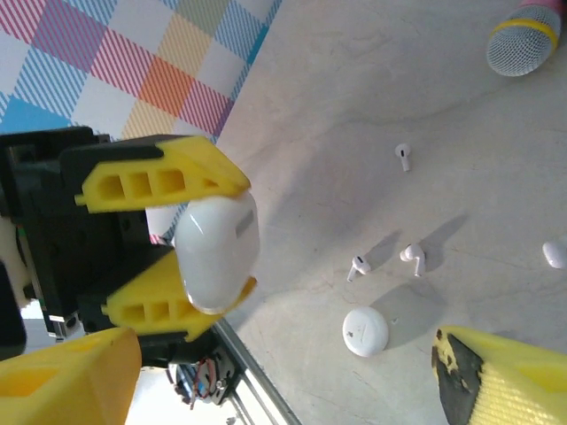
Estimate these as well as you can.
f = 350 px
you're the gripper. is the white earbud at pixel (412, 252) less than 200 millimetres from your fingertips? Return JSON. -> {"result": false}
